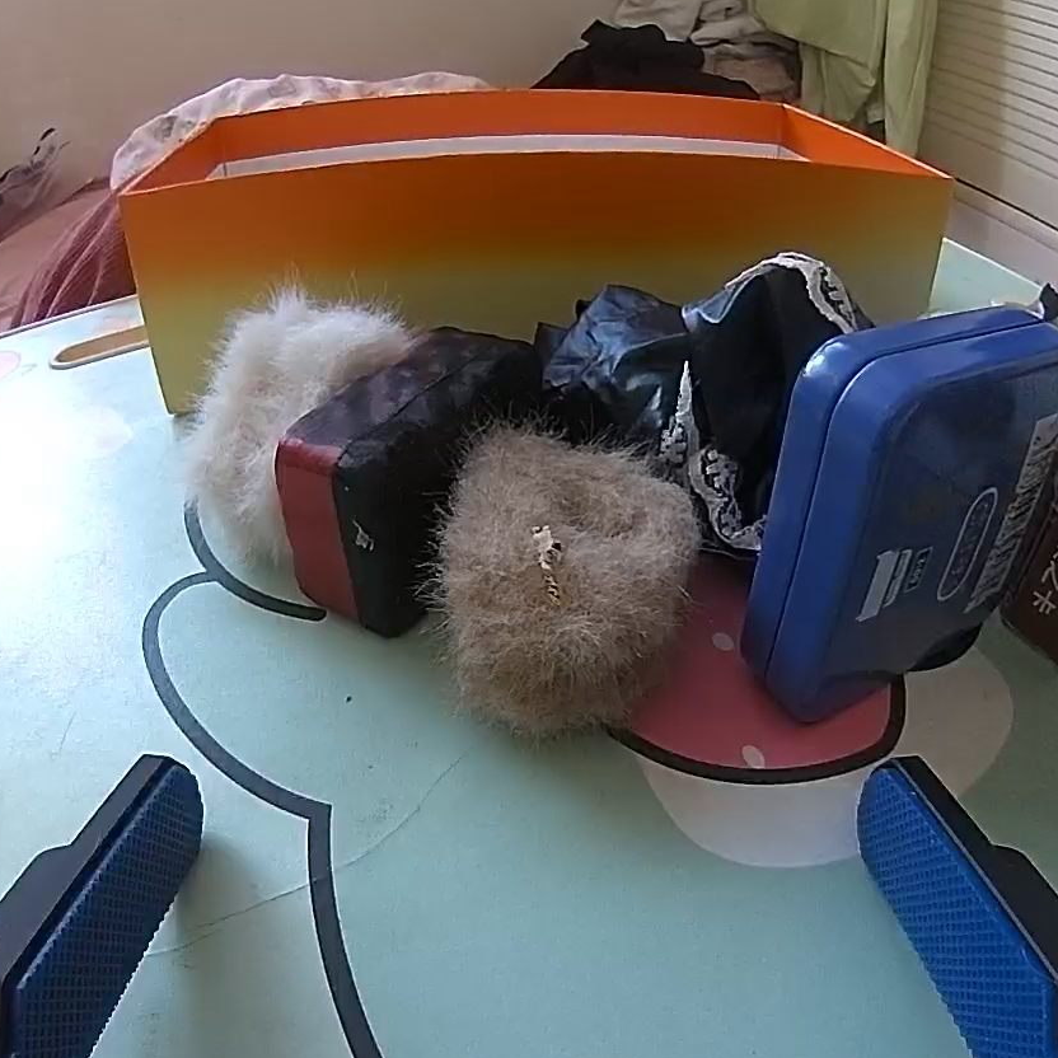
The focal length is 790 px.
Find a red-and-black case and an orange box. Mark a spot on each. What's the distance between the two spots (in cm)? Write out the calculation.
Red-and-black case: pixel (405, 481), depth ~ 13.3 cm
Orange box: pixel (532, 226), depth ~ 19.3 cm
Gap in the image plane ~ 7.6 cm
Depth gap = 19.3 - 13.3 = 6.0 cm
Straight-line distance = sqrt(gap in the image plane**2 + depth gap**2) = sqrt(7.6**2 + 6.0**2) = 9.7 cm
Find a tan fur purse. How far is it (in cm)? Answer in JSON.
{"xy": [557, 583], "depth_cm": 11.6}
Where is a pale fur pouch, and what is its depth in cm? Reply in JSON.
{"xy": [290, 417], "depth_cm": 14.2}
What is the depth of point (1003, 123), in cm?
86.8
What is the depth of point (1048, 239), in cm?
86.3
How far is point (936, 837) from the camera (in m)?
0.085
